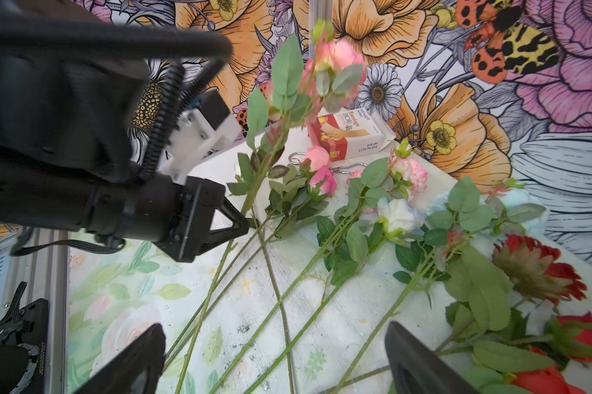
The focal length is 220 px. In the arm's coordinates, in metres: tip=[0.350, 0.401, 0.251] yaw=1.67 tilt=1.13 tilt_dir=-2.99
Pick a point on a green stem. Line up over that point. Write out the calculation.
Green stem: pixel (260, 234)
Spot straight below the gripper: (298, 371)
Gap right in the image ≈ -0.056 m
Gap up in the image ≈ 0.189 m
Image right, in the arm's axes = (cos(yaw), sin(yaw)) = (cos(1.67), sin(1.67)) = (-0.099, 0.995)
Image up, in the arm's axes = (-sin(yaw), cos(yaw)) = (-0.995, -0.099)
Move = gap right × image right + gap up × image up = -0.056 × (-0.099, 0.995) + 0.189 × (-0.995, -0.099) = (-0.183, -0.074) m
Goal = tip + move = (0.350, 0.401) + (-0.183, -0.074) = (0.167, 0.327) m
Distance to move = √((-0.183)² + (-0.074)²) = 0.197 m
Already lined up (within 0.02 m)? 0.197 ≥ 0.02, so no
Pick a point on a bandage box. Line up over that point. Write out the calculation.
Bandage box: pixel (353, 133)
Spot straight below the gripper: (298, 371)
Gap right in the image ≈ 0.140 m
Gap up in the image ≈ 0.381 m
Image right, in the arm's axes = (cos(yaw), sin(yaw)) = (cos(1.67), sin(1.67)) = (-0.099, 0.995)
Image up, in the arm's axes = (-sin(yaw), cos(yaw)) = (-0.995, -0.099)
Move = gap right × image right + gap up × image up = 0.140 × (-0.099, 0.995) + 0.381 × (-0.995, -0.099) = (-0.393, 0.102) m
Goal = tip + move = (0.350, 0.401) + (-0.393, 0.102) = (-0.043, 0.503) m
Distance to move = √((-0.393)² + 0.102²) = 0.406 m
Already lined up (within 0.02 m)? 0.406 ≥ 0.02, so no
